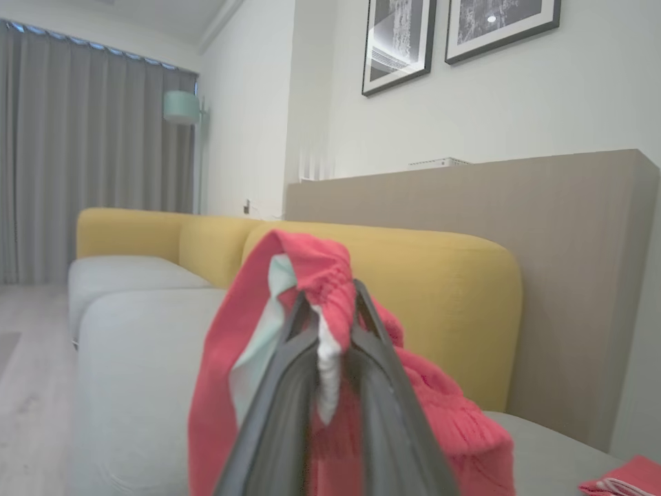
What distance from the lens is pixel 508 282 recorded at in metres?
0.77

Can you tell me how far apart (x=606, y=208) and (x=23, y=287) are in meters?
3.52

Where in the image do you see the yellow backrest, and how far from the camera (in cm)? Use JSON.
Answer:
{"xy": [441, 275], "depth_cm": 71.0}

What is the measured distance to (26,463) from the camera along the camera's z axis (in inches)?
31.52

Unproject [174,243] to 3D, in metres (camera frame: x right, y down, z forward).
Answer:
(-1.156, -0.033, 2.494)

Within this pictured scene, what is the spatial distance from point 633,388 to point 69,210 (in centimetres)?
366.0

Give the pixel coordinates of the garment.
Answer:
(303, 269)

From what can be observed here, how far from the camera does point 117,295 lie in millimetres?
1231

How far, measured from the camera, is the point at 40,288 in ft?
8.30

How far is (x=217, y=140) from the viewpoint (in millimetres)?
2818

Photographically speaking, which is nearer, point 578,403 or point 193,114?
point 578,403

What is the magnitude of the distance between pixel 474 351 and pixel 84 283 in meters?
1.62

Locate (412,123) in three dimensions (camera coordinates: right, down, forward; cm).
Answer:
(36.2, -55.2, 151.5)

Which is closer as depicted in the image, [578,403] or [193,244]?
[578,403]

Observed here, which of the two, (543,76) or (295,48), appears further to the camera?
(295,48)

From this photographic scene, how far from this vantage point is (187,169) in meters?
3.35

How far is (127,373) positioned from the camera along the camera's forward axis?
0.64 metres

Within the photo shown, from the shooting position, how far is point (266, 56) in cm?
208.9

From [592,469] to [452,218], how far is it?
2.369 feet

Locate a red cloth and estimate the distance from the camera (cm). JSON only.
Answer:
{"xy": [641, 479], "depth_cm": 37.5}
